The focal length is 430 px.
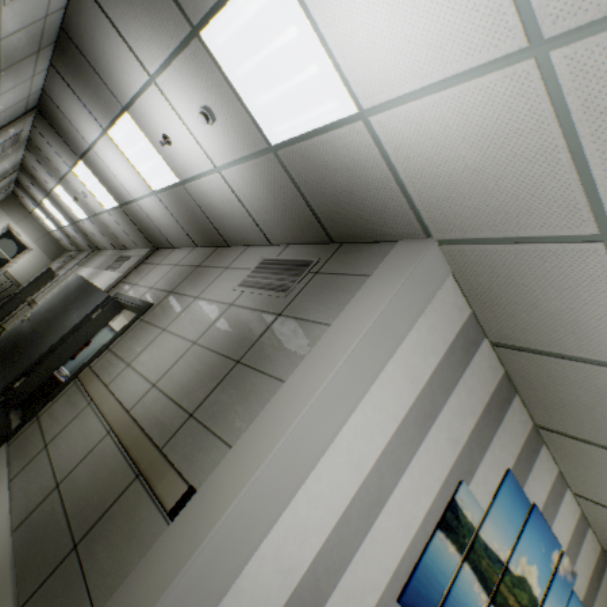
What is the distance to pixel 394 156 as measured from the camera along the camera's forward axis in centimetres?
262

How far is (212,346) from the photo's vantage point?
143 inches

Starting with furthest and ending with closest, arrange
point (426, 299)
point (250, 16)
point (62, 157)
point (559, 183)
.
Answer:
point (62, 157), point (426, 299), point (250, 16), point (559, 183)

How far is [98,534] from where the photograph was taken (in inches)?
104

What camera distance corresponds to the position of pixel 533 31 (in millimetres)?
1707

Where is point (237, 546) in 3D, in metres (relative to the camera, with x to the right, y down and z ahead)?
(-0.34, 1.17, 2.26)

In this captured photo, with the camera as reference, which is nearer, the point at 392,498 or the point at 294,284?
the point at 392,498

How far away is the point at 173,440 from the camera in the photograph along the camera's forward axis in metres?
2.94

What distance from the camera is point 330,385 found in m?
2.53

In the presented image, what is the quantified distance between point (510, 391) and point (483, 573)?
135cm

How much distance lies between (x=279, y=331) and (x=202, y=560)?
1.50 m

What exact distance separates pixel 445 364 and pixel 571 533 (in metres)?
2.60

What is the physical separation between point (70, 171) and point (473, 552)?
8.31 metres

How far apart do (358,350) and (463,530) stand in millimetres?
1738

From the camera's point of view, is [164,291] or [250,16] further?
[164,291]

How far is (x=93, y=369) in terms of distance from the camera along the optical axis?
4767 mm

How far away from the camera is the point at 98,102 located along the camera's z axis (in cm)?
470

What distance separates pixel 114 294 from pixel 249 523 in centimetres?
558

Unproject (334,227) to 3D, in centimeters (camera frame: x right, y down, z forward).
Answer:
(25, -65, 360)

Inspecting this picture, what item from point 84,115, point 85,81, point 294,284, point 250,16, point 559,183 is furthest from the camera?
point 84,115

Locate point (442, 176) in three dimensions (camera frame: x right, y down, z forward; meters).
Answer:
(0.80, -0.75, 2.52)

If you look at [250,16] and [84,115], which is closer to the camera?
[250,16]

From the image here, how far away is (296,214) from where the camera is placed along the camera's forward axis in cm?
382
